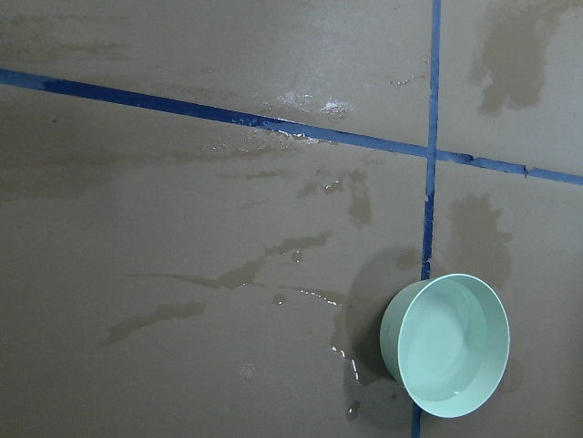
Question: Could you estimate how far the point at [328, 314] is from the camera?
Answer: 36.1 centimetres

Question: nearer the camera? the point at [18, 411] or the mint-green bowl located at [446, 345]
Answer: the point at [18, 411]

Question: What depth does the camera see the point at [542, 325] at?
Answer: 45.6 centimetres

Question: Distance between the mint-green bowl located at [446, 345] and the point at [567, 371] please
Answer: 18.5 centimetres

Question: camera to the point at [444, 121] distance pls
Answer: 41.4 centimetres

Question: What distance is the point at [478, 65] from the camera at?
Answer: 43.2 centimetres

